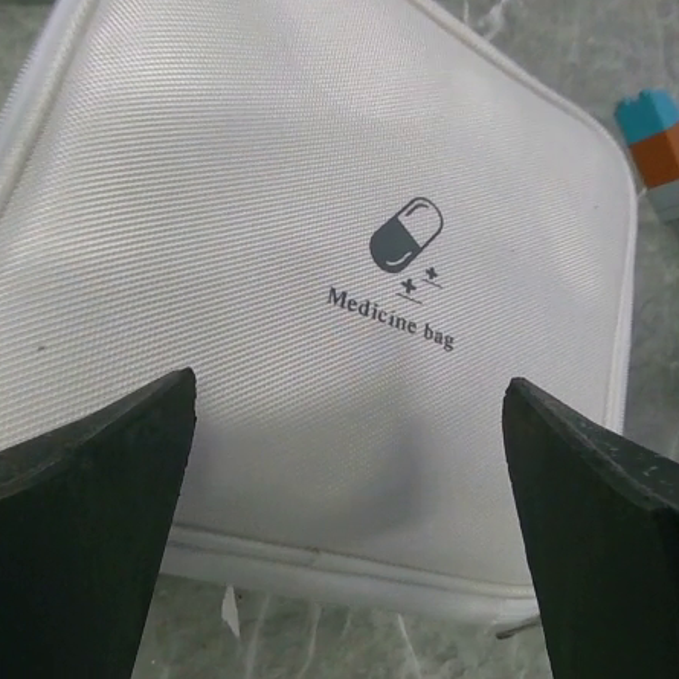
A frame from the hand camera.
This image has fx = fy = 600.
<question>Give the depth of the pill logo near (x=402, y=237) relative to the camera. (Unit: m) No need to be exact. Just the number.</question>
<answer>0.22</answer>
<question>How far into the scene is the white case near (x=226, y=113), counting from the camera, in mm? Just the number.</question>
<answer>189</answer>
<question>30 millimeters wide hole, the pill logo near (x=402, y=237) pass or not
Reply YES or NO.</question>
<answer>YES</answer>
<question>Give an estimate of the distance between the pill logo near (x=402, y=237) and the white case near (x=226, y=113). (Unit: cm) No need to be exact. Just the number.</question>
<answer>7</answer>
